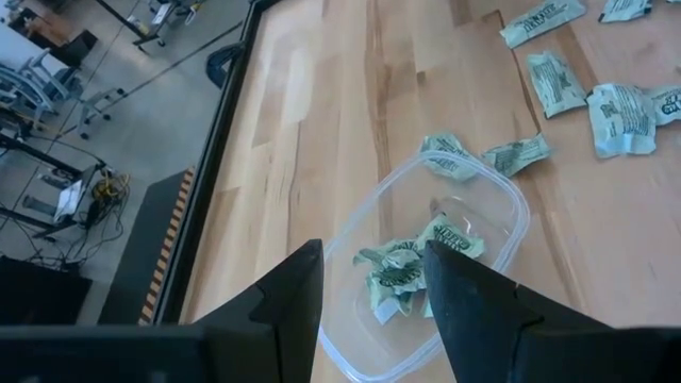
How far would the fingers have to move in a straight line to touch the green-white packet at [561, 94] (inches)? -> 8.8 in.
How far would the fingers have to move in a straight line to touch the pale green packet at [620, 106] (inches)? -> 8.4 in.
